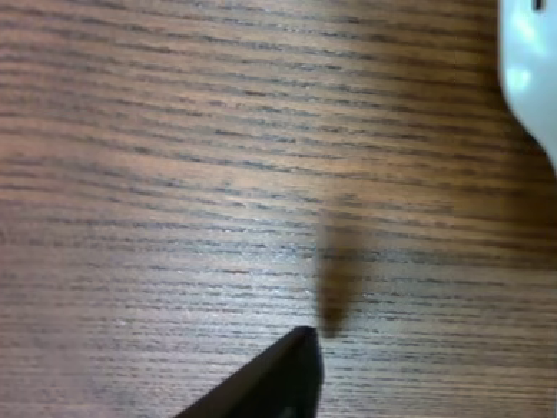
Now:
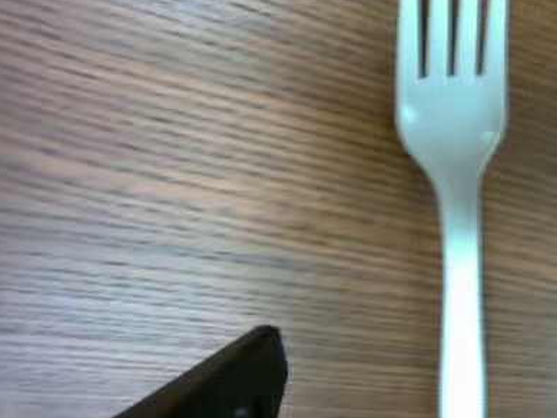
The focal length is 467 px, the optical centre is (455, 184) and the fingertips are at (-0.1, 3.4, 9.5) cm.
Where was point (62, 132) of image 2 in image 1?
[152, 125]
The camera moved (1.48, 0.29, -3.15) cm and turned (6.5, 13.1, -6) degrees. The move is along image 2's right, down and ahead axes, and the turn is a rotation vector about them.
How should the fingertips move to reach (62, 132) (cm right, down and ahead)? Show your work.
In image 1: (152, 125)
Lens distortion: small
Corrected for the turn = (152, 125) rotated by (-6.5, -13.1, 6) degrees = (-16, 128)
Disparity in x = -16 - 62 = -78 px
Pixels from centre = -16 - 455 = -471 px
Depth = (focal length · move right - pixels from centre · move ahead) / disparity = (467 · 1.48 - (-471) · (-3.15)) / (-78) = (691.16 - 1483.65) / (-78) = -792.49 / (-78) = 10.2 cm
Right of the camera = (x - centre x) · depth / focal length = (62 - 455) · 10.2 / 467 = -8.6 cm
Down from the camera = (y - centre y) · depth / focal length = (132 - 184) · 10.2 / 467 = -1.1 cm
Offset = (right, down, depth) - fingertips = (-8.6, -1.1, 10.2) - (-0.1, 3.4, 9.5) = (-8.5, -4.5, 0.7) cm
Between the fingers? no
